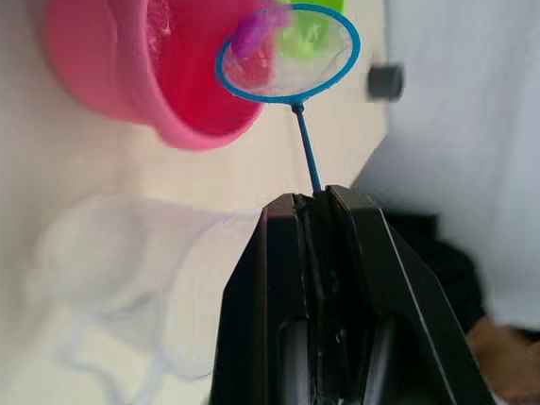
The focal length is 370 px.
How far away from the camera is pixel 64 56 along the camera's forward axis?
0.627ft

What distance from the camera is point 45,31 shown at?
0.649 ft

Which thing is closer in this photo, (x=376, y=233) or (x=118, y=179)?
(x=376, y=233)

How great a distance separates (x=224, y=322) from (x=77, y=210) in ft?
0.682

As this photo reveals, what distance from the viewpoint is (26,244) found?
21.8 centimetres

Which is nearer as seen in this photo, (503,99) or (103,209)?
(103,209)

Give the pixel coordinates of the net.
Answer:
(289, 51)

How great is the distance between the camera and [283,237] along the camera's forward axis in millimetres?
68

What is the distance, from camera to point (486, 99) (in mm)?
694

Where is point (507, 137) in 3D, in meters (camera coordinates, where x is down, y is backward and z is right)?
(-0.132, -0.723, 0.483)

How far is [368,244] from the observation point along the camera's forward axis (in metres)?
0.065

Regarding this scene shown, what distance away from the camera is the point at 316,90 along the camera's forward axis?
184mm

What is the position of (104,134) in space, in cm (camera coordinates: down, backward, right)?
(-4.4, -24.1, -10.7)

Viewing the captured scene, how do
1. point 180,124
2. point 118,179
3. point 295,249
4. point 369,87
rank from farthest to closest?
1. point 369,87
2. point 118,179
3. point 180,124
4. point 295,249

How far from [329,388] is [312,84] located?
150mm

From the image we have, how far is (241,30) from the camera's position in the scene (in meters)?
0.192

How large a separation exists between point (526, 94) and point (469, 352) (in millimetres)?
774

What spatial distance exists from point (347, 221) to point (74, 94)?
209 mm
